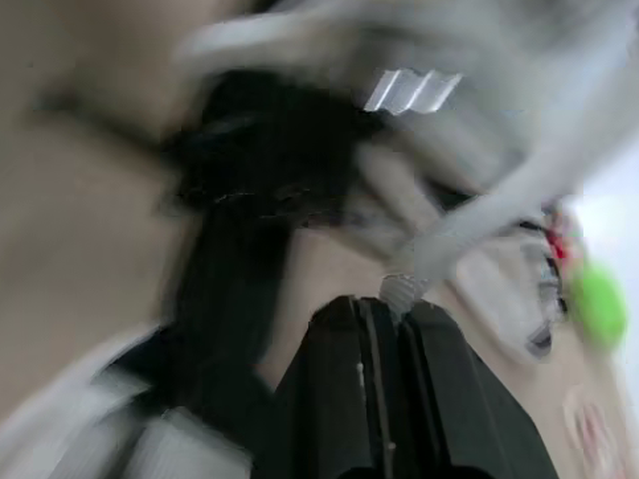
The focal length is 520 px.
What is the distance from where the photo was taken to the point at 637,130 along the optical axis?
0.111m

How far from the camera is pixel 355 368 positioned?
0.224 feet

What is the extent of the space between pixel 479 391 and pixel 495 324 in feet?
1.185

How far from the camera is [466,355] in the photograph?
75 millimetres

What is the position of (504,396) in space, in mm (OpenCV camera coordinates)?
(27, 23, 73)

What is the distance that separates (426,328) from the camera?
0.247 feet

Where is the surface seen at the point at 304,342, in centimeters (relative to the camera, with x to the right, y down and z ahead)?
(-0.2, 1.7, 8.3)

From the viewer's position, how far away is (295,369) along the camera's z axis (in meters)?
0.078

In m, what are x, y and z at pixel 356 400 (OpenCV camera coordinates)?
(0.005, 0.020, 0.064)

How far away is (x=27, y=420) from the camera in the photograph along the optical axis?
10.1 cm

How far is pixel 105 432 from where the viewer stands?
0.107 m

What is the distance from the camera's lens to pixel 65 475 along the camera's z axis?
0.327 ft

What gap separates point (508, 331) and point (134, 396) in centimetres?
36.0

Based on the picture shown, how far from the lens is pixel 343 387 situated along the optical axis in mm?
66
